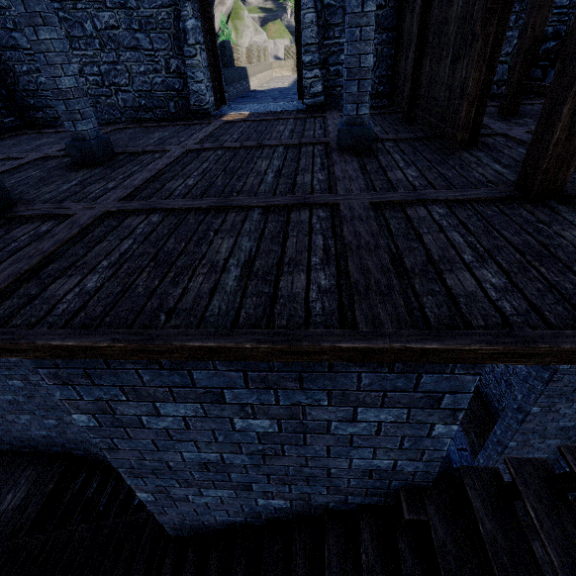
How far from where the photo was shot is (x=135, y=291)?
2383mm

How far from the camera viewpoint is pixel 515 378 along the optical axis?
33.9 ft

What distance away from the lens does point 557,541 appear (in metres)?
2.26

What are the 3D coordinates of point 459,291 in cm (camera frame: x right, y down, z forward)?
(116, 2, 213)

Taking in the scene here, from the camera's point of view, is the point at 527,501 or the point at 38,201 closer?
the point at 527,501

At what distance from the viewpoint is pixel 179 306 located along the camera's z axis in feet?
7.23

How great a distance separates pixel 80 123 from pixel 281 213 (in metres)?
4.35

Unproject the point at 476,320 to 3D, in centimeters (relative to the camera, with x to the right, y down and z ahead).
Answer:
(114, 19, 190)

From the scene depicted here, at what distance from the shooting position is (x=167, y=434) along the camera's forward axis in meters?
2.68

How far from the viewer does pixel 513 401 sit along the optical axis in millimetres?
7418

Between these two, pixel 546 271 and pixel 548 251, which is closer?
pixel 546 271

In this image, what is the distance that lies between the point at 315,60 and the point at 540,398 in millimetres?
9829

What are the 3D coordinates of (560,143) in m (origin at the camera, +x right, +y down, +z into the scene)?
(2.48, -1.32, 2.84)

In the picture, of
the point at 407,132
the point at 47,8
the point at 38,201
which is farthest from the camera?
the point at 407,132

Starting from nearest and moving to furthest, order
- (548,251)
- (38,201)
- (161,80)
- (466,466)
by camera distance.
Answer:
(548,251)
(466,466)
(38,201)
(161,80)

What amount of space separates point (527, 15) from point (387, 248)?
22.9ft

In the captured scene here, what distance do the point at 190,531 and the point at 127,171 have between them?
5.27 m

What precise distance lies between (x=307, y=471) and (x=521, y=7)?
36.8ft

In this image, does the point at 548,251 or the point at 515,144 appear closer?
the point at 548,251

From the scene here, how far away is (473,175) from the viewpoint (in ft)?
12.8

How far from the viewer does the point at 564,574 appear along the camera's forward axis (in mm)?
2119

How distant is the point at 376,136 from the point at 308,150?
1.46 metres

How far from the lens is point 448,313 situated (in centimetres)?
197
